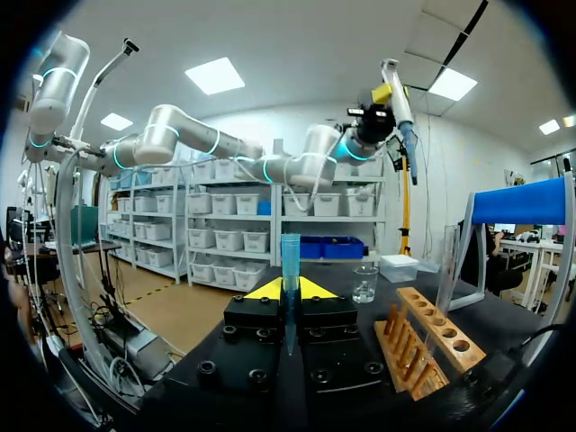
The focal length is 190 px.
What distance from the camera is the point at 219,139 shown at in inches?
23.93

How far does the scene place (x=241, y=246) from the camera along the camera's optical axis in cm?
219.1

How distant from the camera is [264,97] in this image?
2.379 metres

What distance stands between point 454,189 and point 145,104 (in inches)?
199.32

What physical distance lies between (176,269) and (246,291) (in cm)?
105.8

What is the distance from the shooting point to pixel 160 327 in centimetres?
110.8

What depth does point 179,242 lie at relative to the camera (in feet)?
7.644

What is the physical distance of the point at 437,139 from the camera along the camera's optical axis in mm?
2185

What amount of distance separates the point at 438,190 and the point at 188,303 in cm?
355.8

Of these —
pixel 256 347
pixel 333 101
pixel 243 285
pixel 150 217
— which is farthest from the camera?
pixel 150 217

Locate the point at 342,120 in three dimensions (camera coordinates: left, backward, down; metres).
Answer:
(-0.722, -2.422, -1.291)

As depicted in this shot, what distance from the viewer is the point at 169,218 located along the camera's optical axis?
2.644 metres

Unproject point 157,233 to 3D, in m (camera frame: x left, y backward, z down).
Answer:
(2.009, -2.331, 0.340)

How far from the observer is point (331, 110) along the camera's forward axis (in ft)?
8.030

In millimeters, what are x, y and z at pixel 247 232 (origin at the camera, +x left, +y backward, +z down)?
(499, -2080, 243)

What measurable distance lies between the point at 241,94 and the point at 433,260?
11.949 ft

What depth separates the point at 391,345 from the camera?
20.9 cm

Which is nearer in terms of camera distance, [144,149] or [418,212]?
[144,149]

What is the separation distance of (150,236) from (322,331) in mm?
3102

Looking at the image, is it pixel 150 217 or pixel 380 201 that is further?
pixel 150 217

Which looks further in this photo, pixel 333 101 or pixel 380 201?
pixel 333 101

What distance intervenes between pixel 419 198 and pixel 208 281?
300.5 centimetres

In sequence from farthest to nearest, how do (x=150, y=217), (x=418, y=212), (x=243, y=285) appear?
1. (x=150, y=217)
2. (x=418, y=212)
3. (x=243, y=285)
